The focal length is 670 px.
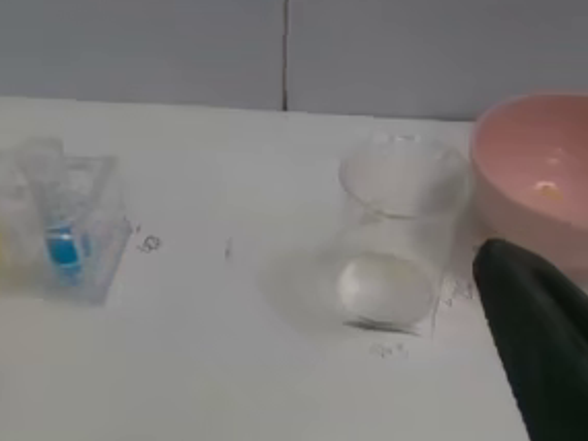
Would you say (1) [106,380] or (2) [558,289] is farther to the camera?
(1) [106,380]

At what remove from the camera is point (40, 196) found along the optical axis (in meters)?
0.434

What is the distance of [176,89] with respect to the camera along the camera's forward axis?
2.122ft

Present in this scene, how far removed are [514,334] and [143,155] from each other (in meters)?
0.524

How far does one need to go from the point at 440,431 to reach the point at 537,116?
260 mm

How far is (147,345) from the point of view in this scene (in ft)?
1.471

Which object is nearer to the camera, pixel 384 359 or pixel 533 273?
pixel 533 273

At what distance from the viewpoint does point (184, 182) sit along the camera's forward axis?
575 millimetres

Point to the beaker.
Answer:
[393, 233]

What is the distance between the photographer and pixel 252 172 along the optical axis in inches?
23.05

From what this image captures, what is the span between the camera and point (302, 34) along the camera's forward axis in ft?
1.964

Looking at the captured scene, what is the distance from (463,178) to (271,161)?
0.168m

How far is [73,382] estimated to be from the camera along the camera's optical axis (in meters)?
0.424

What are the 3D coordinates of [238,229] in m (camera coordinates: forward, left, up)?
(0.534, 0.045, -0.008)

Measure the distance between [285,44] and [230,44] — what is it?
1.93 inches

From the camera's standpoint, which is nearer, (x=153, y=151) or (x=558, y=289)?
(x=558, y=289)

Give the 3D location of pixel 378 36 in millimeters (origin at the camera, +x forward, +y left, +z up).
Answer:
(596, -67, 152)

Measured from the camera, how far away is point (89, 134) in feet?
2.044
